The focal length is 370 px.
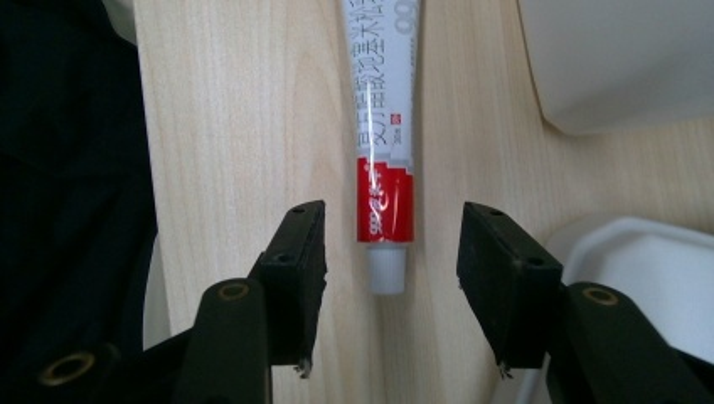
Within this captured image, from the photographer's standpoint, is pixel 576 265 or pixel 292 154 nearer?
pixel 576 265

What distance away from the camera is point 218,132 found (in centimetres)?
14.7

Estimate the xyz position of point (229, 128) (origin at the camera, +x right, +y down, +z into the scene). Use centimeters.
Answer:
(-5.1, -2.9, 14.7)

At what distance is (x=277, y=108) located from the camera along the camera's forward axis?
147 millimetres

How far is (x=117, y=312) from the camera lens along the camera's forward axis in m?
0.218

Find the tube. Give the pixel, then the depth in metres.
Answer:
[384,160], 0.127 metres

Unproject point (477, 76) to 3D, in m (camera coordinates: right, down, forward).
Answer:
(0.048, -0.050, 0.145)

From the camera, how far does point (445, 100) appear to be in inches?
5.71

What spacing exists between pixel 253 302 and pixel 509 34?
0.461ft

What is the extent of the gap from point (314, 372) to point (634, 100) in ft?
0.459

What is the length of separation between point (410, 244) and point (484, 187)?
3.7cm

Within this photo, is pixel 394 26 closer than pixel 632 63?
No

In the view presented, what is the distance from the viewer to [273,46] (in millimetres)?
147

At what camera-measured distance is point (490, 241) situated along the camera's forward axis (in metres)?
0.080

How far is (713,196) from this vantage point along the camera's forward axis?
0.143 metres

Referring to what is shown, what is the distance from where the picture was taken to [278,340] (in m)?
0.074

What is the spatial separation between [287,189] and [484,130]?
82 millimetres

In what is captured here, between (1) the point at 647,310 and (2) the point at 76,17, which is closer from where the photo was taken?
(1) the point at 647,310
